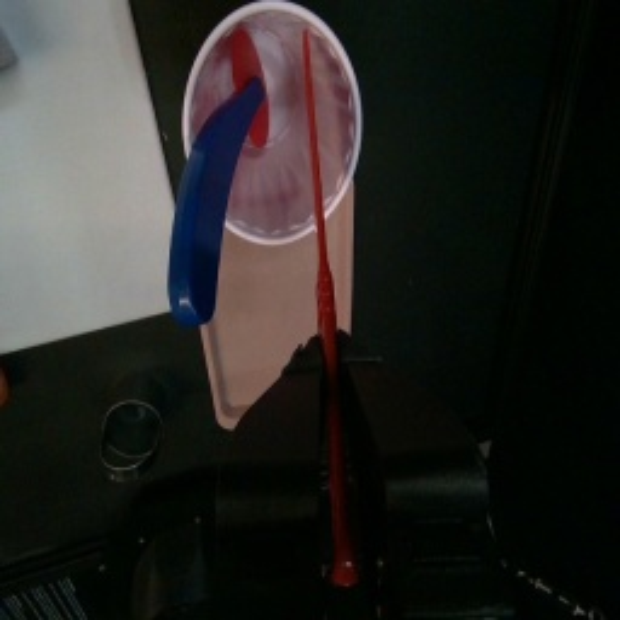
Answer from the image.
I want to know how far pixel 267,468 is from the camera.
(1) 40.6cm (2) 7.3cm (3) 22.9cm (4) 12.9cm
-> (2)
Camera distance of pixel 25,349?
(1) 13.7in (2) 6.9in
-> (1)
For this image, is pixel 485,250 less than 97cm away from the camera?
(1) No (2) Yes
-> (2)
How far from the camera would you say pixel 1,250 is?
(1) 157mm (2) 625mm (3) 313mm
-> (3)
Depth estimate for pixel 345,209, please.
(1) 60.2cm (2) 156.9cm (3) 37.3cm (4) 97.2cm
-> (3)
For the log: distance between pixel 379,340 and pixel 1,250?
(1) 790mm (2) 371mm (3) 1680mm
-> (2)
